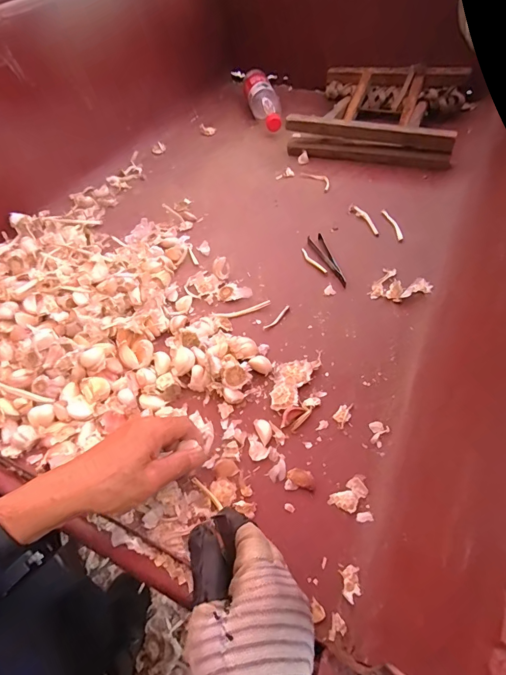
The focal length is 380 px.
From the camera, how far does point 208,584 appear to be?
24.6 centimetres

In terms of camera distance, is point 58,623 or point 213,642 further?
point 58,623

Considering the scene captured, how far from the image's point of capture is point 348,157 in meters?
0.73

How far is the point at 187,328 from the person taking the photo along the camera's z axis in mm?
455

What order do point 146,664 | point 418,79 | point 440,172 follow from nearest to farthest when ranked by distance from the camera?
point 146,664 → point 440,172 → point 418,79

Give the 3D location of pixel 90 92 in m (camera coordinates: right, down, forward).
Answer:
(-0.284, -0.430, 0.666)

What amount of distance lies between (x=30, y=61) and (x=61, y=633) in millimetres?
779

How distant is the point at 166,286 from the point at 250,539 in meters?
0.35

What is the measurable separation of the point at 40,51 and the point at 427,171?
64.8cm

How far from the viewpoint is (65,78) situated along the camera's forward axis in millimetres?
615

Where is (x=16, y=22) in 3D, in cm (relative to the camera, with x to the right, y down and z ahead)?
(-32.2, -42.9, 51.8)

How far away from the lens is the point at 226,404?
41.5cm

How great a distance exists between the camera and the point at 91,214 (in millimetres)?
678

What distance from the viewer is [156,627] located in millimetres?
617

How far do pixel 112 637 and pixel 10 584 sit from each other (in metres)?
0.37

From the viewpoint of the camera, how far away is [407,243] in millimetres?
560

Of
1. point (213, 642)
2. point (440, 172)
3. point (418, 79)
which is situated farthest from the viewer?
point (418, 79)

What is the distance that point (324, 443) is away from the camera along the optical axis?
0.39 meters

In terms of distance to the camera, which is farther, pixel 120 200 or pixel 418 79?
pixel 418 79

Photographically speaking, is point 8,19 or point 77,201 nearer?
point 8,19

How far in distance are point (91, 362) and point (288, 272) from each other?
286mm

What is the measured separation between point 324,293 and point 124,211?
1.342 ft

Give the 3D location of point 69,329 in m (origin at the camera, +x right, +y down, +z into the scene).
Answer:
(-0.220, -0.010, 0.456)
